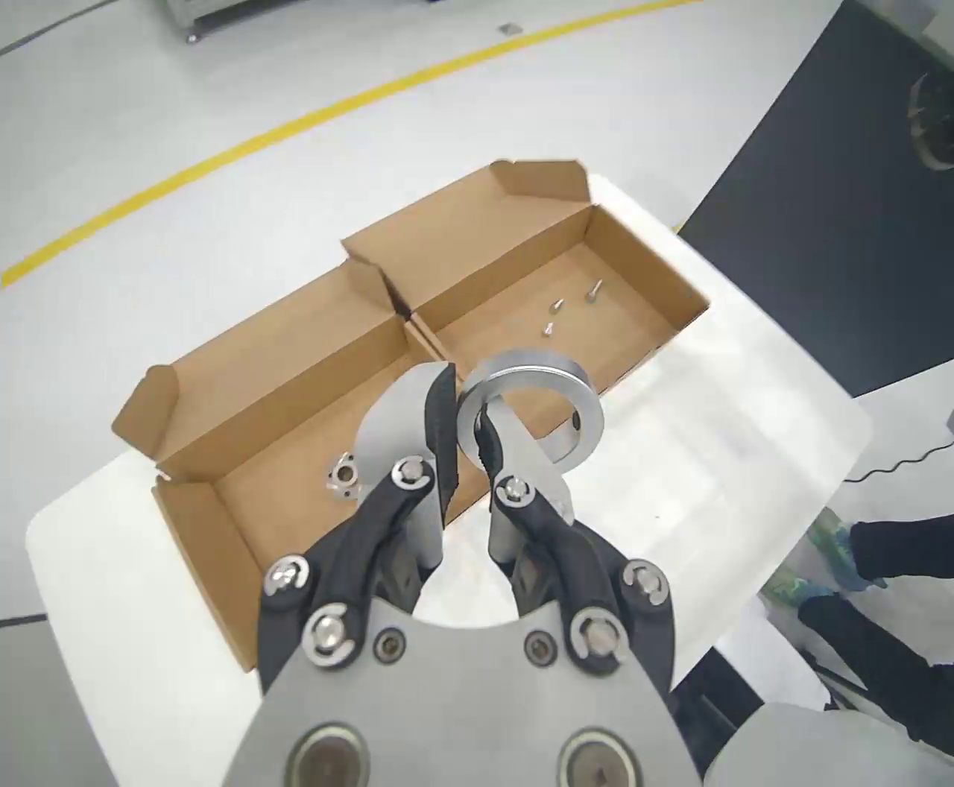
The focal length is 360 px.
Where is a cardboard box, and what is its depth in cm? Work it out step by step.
Location: (247, 425)
Endpoints: (175, 537), (598, 206)
Apparent span = √((598 − 175)² + (537 − 206)²) = 537 px
Physical span ≈ 65.5 cm
Distance = focal length × physical span / apparent span = 360 × 65.5 / 537 = 43.9 cm
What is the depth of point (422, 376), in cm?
11.9
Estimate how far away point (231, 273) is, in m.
1.39
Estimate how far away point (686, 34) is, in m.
2.12
